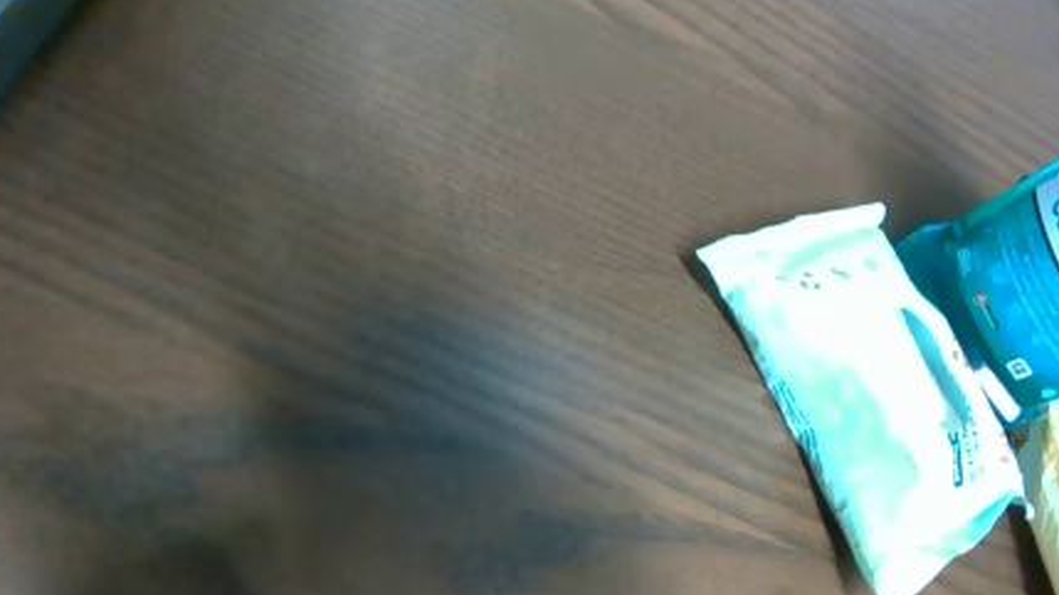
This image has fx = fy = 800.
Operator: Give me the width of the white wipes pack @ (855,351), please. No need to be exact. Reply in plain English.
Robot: roughly 6 cm
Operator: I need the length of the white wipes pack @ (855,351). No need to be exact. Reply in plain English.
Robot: 11 cm, roughly.
